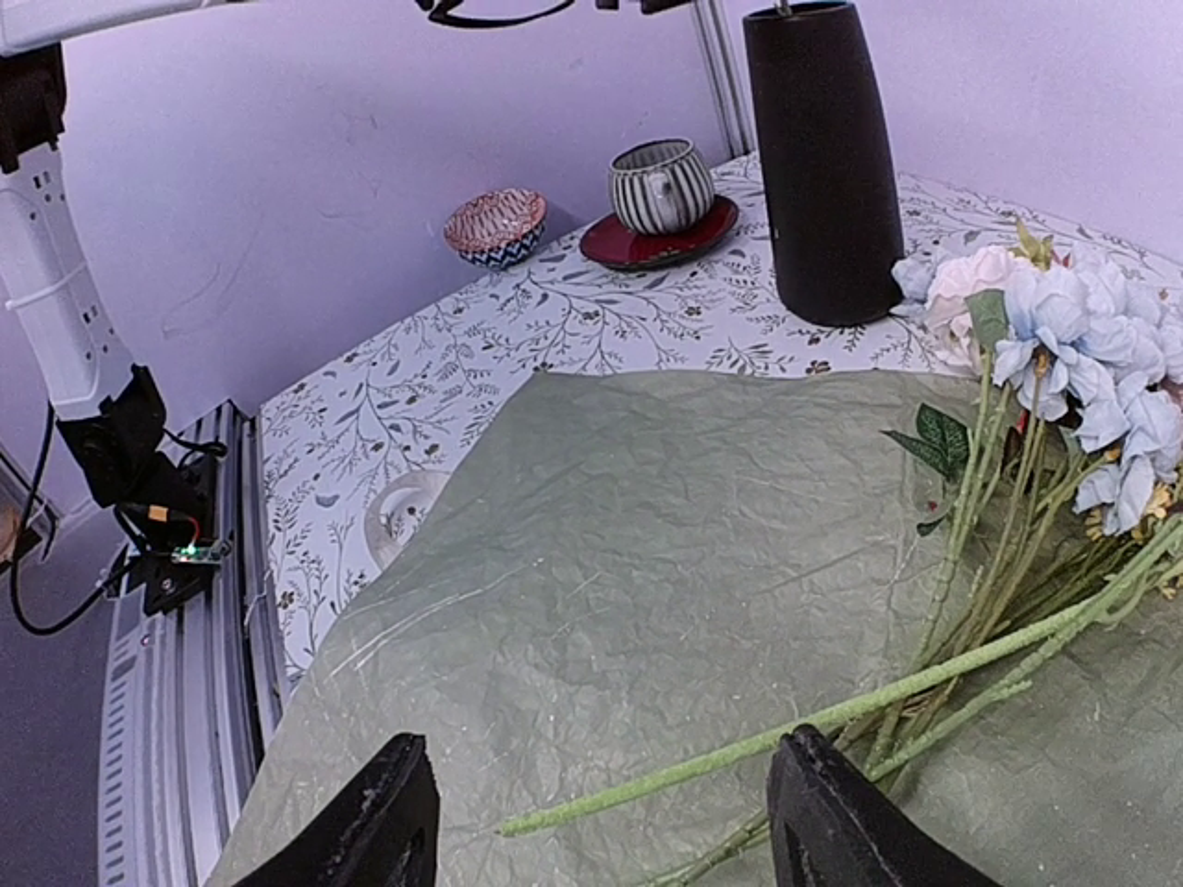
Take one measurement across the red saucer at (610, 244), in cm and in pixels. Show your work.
Physical size ~ 14.9 cm
Opposite edges: (581, 250), (734, 224)
Size in pixels = sqrt((734 - 581)**2 + (250 - 224)**2) = 155 px
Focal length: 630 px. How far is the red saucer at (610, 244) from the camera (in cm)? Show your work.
Depth = focal length * physical size / size in pixels = 630 * 14.9 / 155 = 60.6 cm
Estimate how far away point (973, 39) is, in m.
0.42
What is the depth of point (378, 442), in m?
0.47
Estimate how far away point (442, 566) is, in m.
0.33
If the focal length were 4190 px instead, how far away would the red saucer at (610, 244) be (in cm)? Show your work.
Depth = focal length * physical size / size in pixels = 4190 * 14.9 / 155 = 402.8 cm
